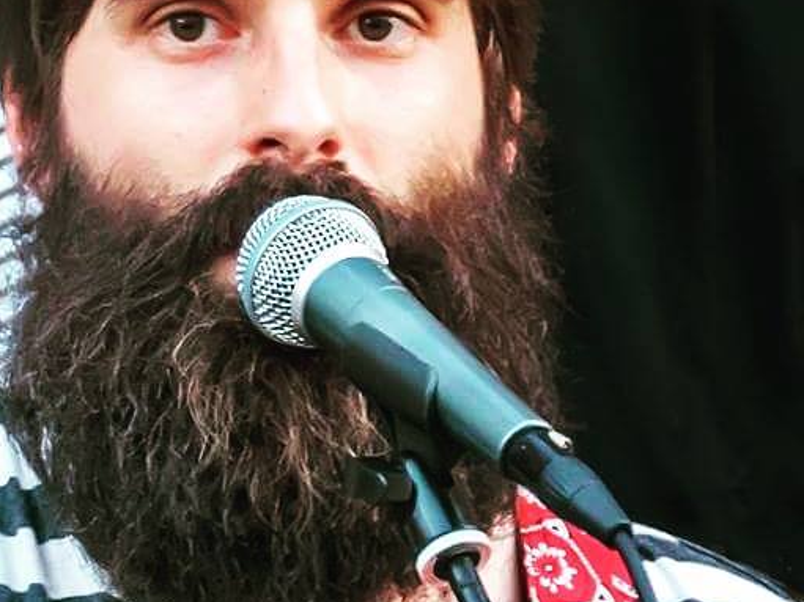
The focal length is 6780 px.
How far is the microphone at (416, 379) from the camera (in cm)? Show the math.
Edges: (270, 205), (612, 544)
Real span parallel to the image plane ≈ 15.3 cm
Span in pixels = √((612 - 270)² + (544 - 205)²) = 482 px
Depth = focal length × real span / span in pixels = 6780 × 15.3 / 482 = 215.2 cm
